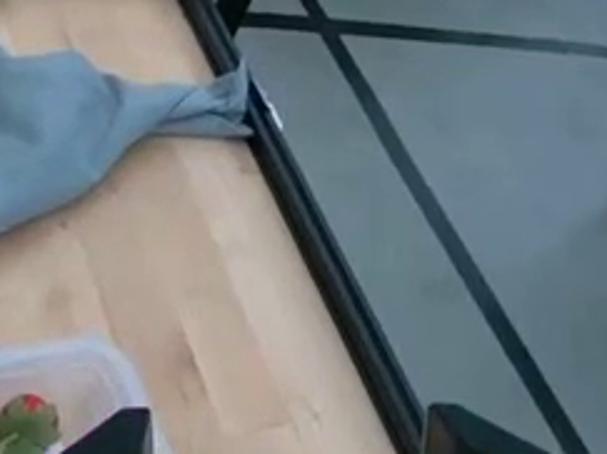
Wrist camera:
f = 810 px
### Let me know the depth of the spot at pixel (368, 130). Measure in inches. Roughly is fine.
That's 88in.

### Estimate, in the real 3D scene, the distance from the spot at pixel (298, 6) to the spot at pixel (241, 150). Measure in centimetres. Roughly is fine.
About 195cm, straight-line.

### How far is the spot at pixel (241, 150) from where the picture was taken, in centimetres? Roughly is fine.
Its depth is about 63cm.

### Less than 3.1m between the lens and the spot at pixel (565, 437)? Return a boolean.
true

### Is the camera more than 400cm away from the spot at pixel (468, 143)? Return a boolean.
false

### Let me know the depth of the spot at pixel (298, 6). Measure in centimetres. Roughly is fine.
The spot at pixel (298, 6) sits about 249cm away.

